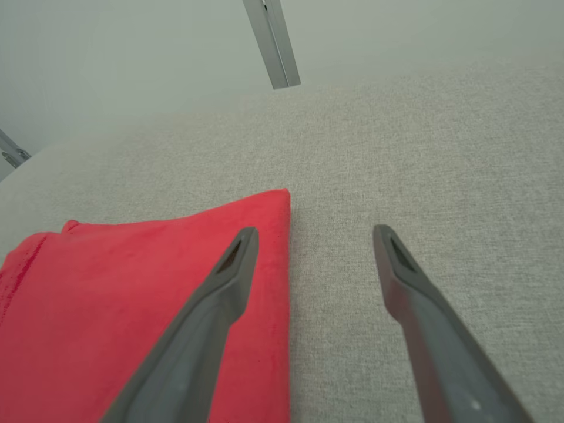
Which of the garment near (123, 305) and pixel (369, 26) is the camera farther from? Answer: pixel (369, 26)
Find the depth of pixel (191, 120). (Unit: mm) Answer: 402
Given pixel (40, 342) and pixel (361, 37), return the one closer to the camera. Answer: pixel (40, 342)
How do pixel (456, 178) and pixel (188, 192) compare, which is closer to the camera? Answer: pixel (456, 178)
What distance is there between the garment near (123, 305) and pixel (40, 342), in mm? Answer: 52
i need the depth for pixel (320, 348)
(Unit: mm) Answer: 158
